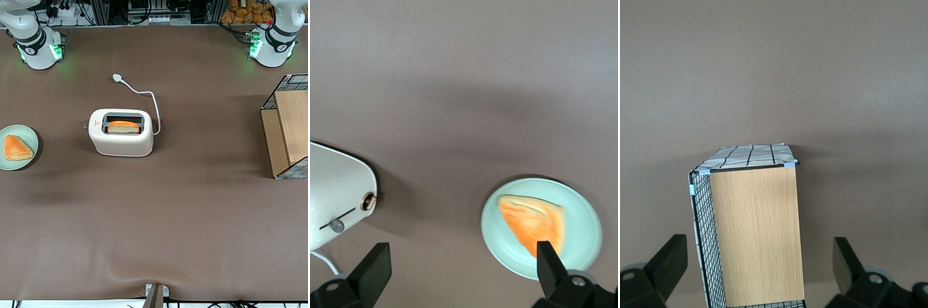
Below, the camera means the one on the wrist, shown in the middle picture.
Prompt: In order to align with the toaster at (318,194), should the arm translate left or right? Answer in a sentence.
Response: I'd say left.

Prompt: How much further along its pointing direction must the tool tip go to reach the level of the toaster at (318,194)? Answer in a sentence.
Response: It's 0.235 m.

